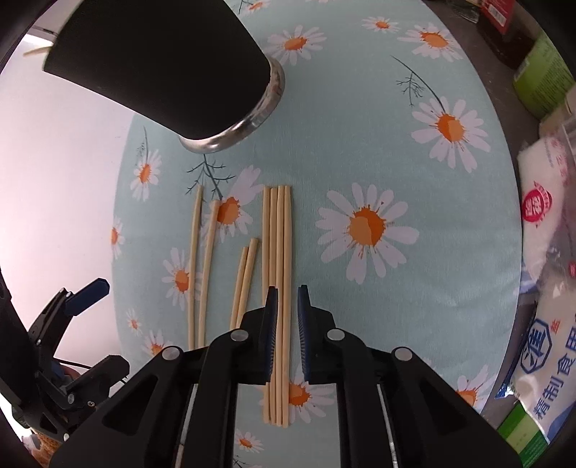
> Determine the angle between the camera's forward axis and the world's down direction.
Approximately 20 deg.
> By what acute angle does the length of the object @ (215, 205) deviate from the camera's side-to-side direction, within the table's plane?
Approximately 79 deg.
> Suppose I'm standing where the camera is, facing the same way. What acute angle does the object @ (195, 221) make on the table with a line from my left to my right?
Approximately 85 deg.
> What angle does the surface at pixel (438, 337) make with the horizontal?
Approximately 0 deg.
